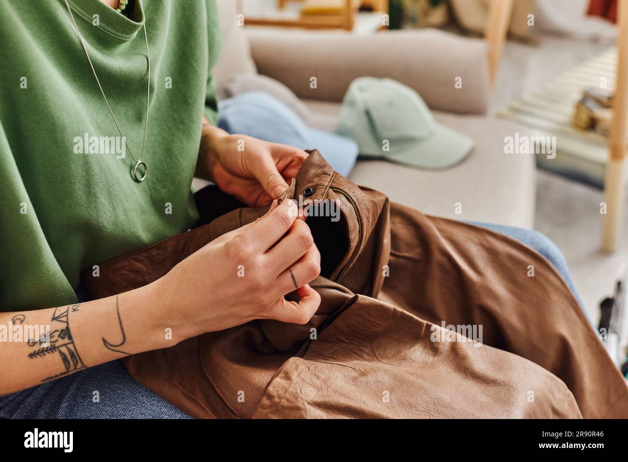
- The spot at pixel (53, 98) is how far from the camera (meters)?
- Close to 0.853 m.
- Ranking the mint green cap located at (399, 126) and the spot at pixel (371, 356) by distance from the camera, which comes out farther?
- My answer is the mint green cap located at (399, 126).
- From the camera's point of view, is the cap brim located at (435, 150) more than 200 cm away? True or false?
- false
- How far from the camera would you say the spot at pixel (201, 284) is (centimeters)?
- Looks like 83.7 cm.
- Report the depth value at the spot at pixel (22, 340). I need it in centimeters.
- It's roughly 85.3 cm from the lens.
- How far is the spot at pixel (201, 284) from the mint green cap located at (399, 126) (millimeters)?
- It comes to 757 mm.
